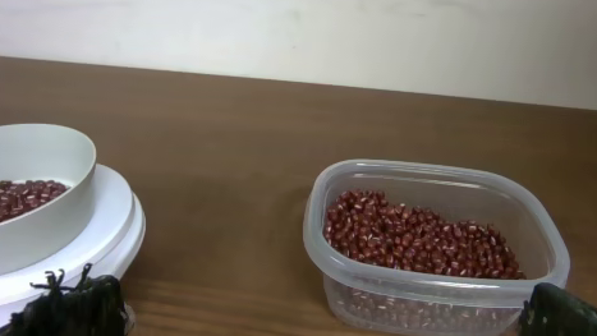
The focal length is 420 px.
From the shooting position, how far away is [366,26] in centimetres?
56.5

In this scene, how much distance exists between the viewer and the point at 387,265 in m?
0.266

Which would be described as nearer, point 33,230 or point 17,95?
point 33,230

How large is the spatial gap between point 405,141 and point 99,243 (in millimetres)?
341

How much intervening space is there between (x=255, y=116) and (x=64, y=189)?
0.252 metres

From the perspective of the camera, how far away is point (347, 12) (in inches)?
21.96

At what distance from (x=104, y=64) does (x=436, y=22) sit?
49.7 centimetres

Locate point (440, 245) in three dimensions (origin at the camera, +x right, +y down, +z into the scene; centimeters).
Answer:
(10.1, 5.5, 28.9)

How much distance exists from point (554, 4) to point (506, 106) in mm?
148

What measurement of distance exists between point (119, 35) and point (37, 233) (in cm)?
44.5

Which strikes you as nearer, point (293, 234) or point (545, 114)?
point (293, 234)

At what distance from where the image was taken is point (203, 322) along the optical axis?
28.6cm

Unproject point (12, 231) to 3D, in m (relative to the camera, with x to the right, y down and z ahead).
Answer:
(-0.157, 0.035, 0.241)

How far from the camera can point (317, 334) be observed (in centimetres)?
28.0

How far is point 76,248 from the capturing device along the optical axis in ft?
0.929

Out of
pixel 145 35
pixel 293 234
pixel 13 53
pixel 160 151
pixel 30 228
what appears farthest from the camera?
pixel 13 53

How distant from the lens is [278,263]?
32.9cm

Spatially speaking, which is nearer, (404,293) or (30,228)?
(404,293)

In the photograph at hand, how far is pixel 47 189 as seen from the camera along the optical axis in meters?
0.317

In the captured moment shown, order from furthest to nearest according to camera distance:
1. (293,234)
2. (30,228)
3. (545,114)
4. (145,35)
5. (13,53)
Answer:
1. (13,53)
2. (145,35)
3. (545,114)
4. (293,234)
5. (30,228)

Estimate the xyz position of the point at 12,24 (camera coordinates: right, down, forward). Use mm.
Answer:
(-421, -212, 630)

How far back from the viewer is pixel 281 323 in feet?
0.936

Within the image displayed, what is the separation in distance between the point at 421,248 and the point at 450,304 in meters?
0.063
